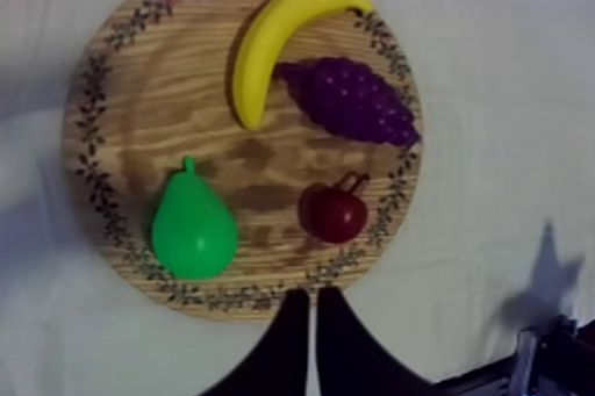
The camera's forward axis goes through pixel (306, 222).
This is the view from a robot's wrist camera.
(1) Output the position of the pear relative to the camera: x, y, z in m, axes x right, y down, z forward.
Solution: (-0.086, 0.004, 0.336)
